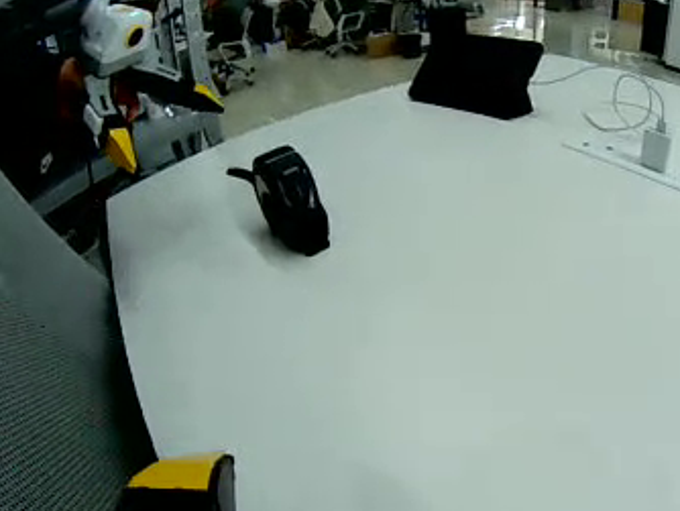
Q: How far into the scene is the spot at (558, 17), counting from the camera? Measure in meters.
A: It's about 4.607 meters away.
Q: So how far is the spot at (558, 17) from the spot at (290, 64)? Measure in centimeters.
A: I'd say 356.3 centimeters.
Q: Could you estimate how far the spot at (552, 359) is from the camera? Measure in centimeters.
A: The spot at (552, 359) sits about 25.8 centimeters away.
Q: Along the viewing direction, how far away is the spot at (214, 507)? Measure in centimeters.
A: It's about 8.7 centimeters away.
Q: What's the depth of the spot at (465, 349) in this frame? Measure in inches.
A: That's 11.1 inches.
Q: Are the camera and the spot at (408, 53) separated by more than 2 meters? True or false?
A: true
